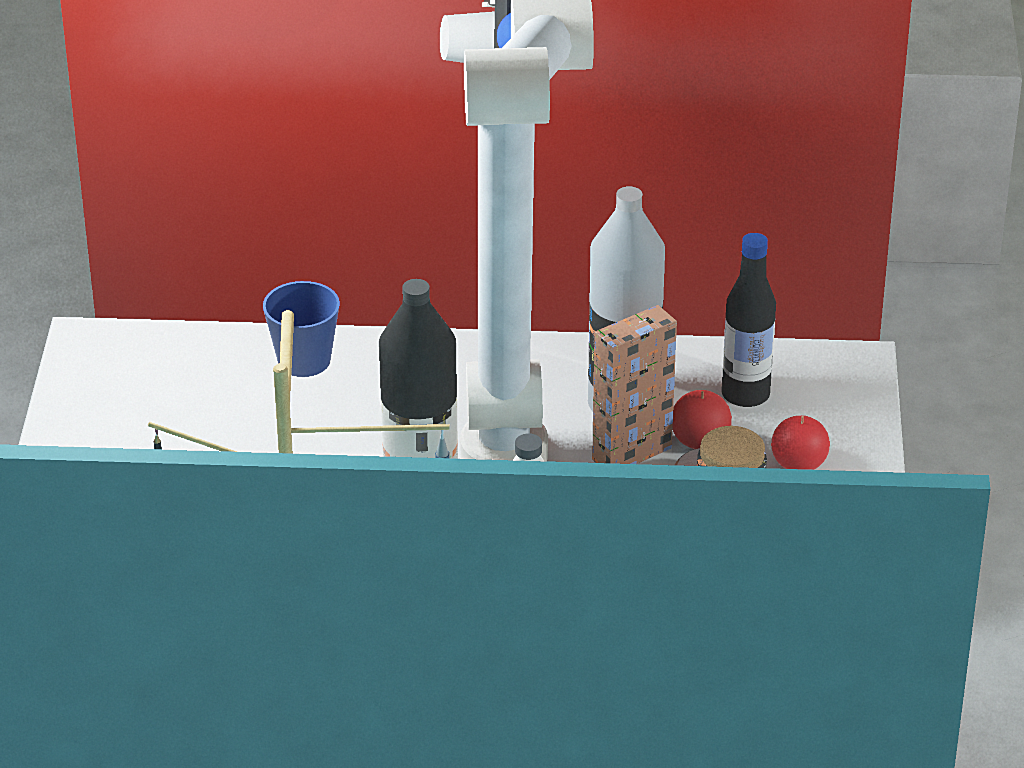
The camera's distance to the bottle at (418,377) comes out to 3.46 m.
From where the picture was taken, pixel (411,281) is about 3.44 m away.
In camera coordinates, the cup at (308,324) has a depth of 3.49 m.
